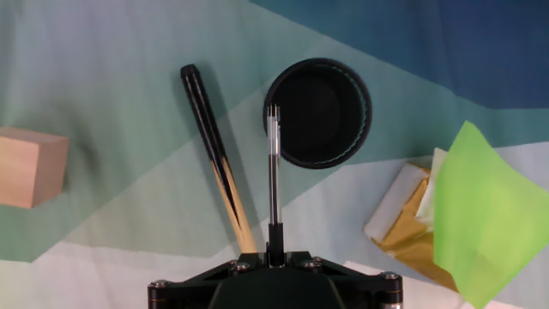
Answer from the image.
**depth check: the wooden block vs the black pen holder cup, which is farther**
the black pen holder cup

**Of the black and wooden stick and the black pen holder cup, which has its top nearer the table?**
the black and wooden stick

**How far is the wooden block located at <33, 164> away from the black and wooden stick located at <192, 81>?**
approximately 159 mm

